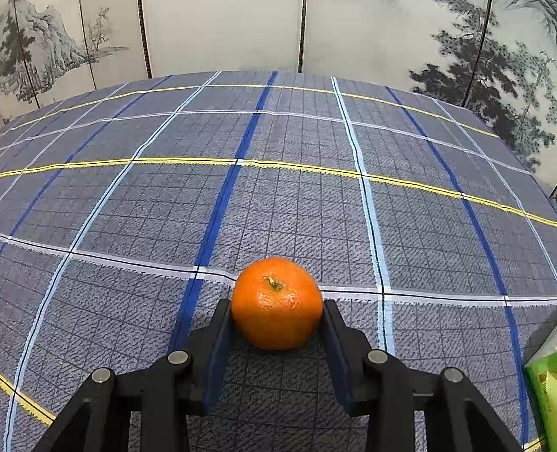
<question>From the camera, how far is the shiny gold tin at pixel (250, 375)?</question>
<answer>shiny gold tin not found</answer>
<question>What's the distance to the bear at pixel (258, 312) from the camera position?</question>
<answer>not in frame</answer>
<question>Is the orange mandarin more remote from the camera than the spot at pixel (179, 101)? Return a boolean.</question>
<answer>false</answer>
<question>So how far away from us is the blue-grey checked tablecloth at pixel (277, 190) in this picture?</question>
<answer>189 millimeters</answer>
